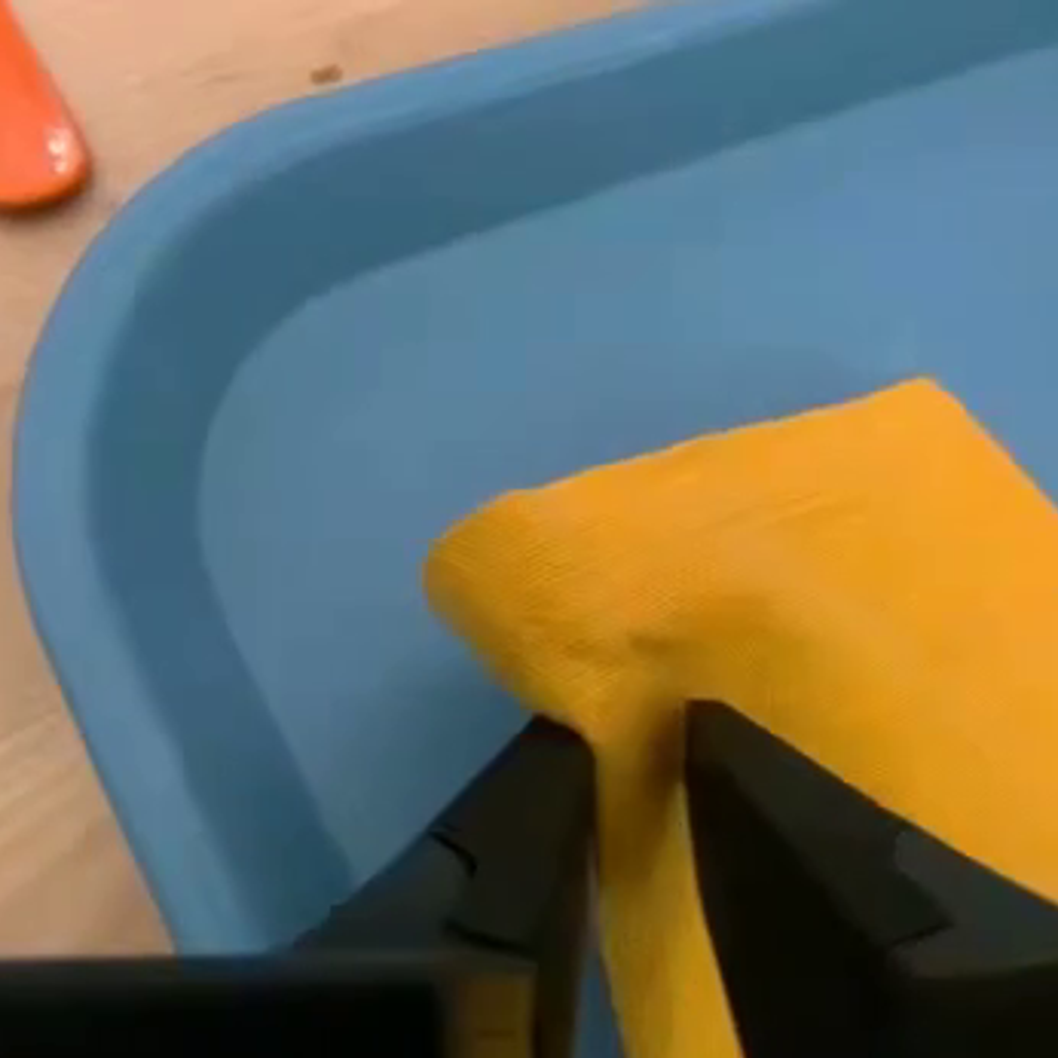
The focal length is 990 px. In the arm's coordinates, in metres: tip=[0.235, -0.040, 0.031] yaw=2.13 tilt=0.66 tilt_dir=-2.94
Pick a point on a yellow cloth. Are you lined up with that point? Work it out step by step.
Yellow cloth: at (894, 646)
Spot straight below the gripper: (626, 733)
Error right in the picture ≈ 0.039 m
Error up in the picture ≈ 0.012 m
Picture right, in the arm's axes = (cos(yaw), sin(yaw)) = (cos(2.13), sin(2.13)) = (-0.531, 0.848)
Picture up, in the arm's axes = (-sin(yaw), cos(yaw)) = (-0.848, -0.531)
Move = error right × picture right + error up × picture up = 0.039 × (-0.531, 0.848) + 0.012 × (-0.848, -0.531) = (-0.031, 0.027) m
Goal = tip + move = (0.235, -0.040) + (-0.031, 0.027) = (0.204, -0.013) m
Distance to move = √((-0.031)² + 0.027²) = 0.041 m
Lined up (within 0.02 m)? 0.041 ≥ 0.02, so no
